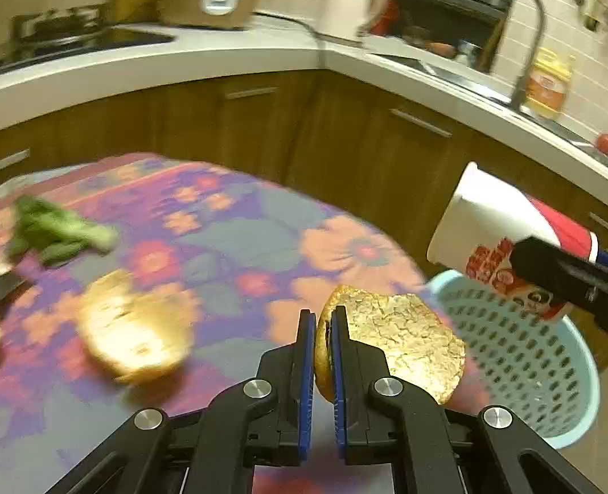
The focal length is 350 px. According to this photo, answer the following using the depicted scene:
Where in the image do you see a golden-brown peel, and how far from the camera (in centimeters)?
(399, 345), 12.1 centimeters

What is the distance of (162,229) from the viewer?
0.299 metres

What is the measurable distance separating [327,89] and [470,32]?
70.8 centimetres

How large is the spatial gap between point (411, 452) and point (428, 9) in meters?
1.443

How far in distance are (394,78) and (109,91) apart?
572mm

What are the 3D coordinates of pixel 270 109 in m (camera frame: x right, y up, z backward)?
(-0.075, 0.293, -0.709)

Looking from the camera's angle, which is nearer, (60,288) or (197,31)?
(60,288)

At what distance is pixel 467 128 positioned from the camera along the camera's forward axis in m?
0.649

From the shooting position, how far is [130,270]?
0.256 m

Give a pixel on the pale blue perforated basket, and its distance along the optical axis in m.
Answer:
(524,358), 0.437 m

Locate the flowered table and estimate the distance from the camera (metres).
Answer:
(210, 243), 0.296 metres

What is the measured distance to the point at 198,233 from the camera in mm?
304

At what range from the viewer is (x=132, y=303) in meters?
0.207

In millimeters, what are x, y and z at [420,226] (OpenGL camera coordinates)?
(283, 50, -820)

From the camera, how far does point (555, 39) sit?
0.794 meters

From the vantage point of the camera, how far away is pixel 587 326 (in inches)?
25.42

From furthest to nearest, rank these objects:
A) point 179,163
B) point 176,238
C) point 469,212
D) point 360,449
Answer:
point 179,163
point 176,238
point 469,212
point 360,449

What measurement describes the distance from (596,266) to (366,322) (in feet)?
0.305

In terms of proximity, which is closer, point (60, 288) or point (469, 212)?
point (469, 212)

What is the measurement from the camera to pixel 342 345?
0.317 feet
